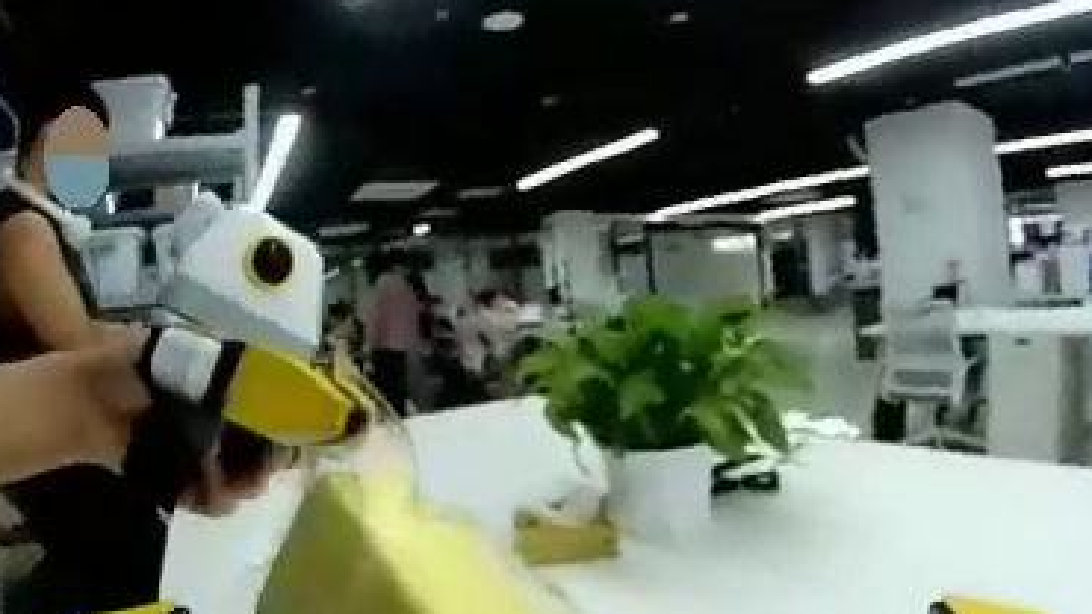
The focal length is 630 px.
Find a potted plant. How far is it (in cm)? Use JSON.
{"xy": [674, 382], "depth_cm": 72.8}
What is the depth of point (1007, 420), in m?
2.372
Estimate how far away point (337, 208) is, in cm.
550.8
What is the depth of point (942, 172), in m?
4.368
